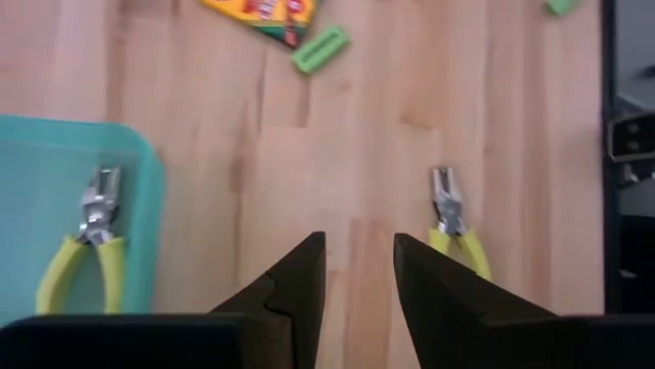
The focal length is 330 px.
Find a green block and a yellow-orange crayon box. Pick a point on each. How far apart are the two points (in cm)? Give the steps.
Green block: at (321, 49), depth ≈ 30.5 cm
Yellow-orange crayon box: at (278, 16), depth ≈ 30.0 cm
Offset in the image plane ≈ 4.8 cm
Depth offset = 30.5 − 30.0 = 0.5 cm
Straight-line distance = √(offset in the image plane² + depth offset²) = √(4.8² + 0.5²) = 4.8 cm
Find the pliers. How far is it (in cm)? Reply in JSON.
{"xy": [98, 205], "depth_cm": 26.1}
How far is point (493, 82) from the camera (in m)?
0.340
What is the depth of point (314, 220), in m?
0.303
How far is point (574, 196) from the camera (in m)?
0.346
